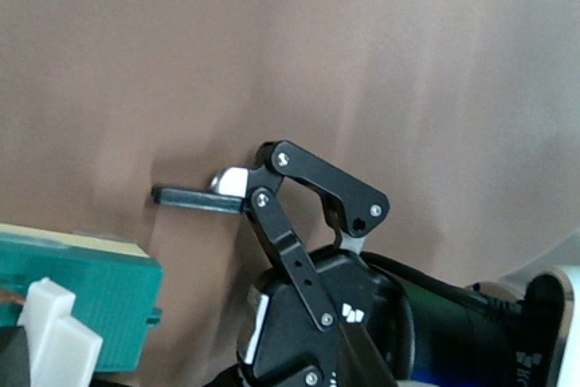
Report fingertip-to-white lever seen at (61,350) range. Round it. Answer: The gap from the gripper tips to the white lever seen at (61,350) is around 4cm.
